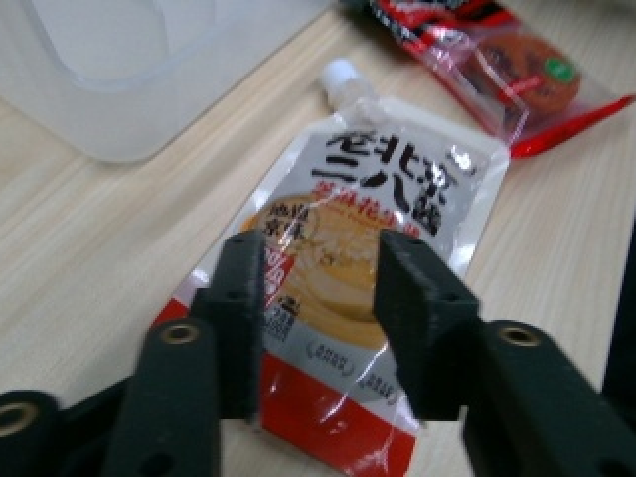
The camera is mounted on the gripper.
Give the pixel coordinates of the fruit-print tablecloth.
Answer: This photo doesn't show any fruit-print tablecloth.
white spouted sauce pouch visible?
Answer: yes
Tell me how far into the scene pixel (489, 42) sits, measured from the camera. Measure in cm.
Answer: 24.3 cm.
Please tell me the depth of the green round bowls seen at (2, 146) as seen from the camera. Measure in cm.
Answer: I don't see the green round bowls anywhere in the frame.
